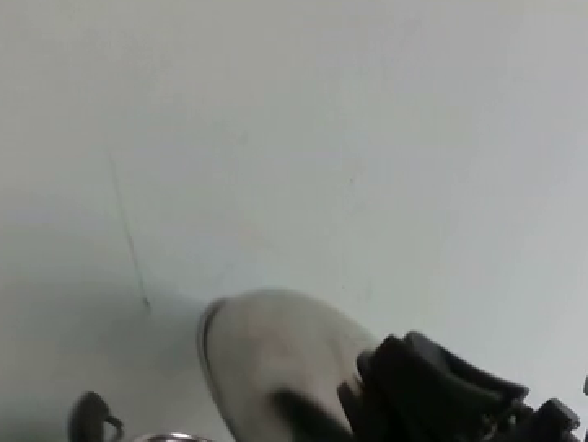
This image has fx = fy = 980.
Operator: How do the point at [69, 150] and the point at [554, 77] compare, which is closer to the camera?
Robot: point at [69, 150]
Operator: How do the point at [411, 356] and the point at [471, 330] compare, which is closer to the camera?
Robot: point at [411, 356]
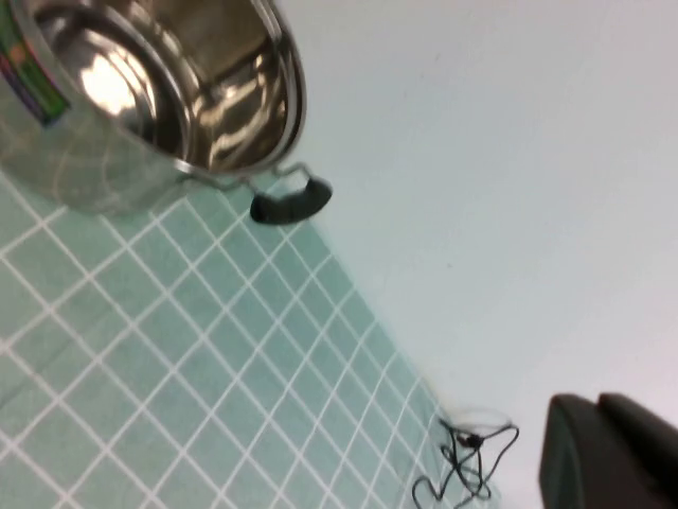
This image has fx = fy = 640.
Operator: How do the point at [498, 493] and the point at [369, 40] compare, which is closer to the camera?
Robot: point at [369, 40]
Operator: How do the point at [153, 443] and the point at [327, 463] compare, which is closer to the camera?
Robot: point at [153, 443]
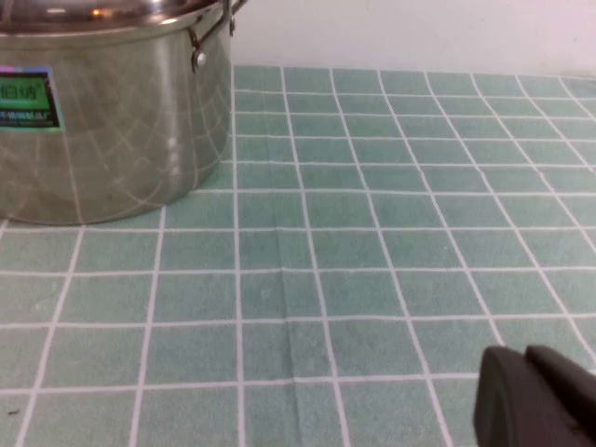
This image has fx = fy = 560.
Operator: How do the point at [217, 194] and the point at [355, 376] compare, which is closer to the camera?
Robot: point at [355, 376]
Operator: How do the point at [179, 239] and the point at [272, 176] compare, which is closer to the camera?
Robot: point at [179, 239]
